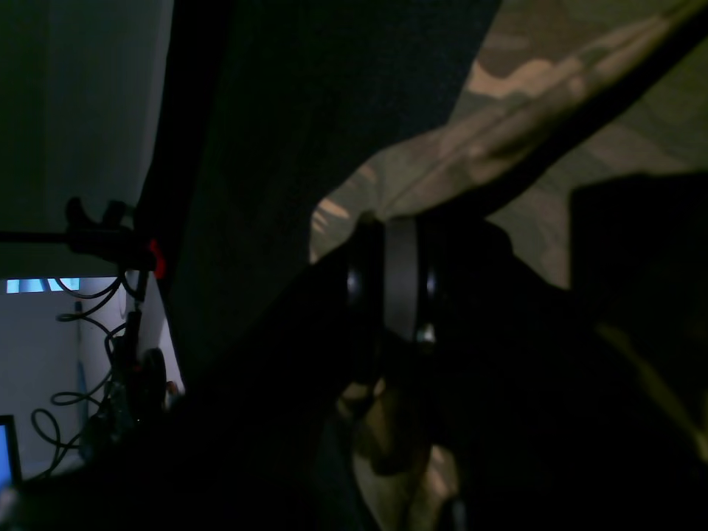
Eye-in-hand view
**Question:** What's the z-distance of the surface at (71, 71) from the camera in m?
**Answer:** About 0.50 meters.

**Question:** What's the z-distance of the surface at (479, 88) from the camera in m?
**Answer:** About 0.11 meters.

**Question:** What's the z-distance of the surface at (273, 191) from the camera in m?
**Answer:** About 0.24 meters.

**Question:** What's the z-distance of the surface at (484, 60) from the camera in m?
**Answer:** About 0.11 meters.

